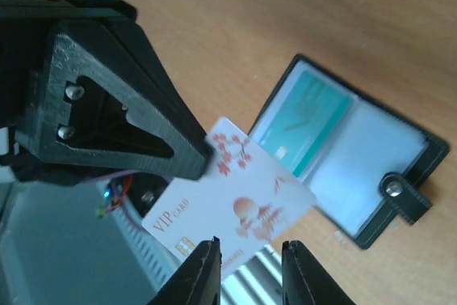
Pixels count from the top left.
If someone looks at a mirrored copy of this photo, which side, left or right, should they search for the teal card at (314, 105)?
left
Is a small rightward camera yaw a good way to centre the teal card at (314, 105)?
yes
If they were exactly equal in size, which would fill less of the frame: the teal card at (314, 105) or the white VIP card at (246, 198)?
the teal card
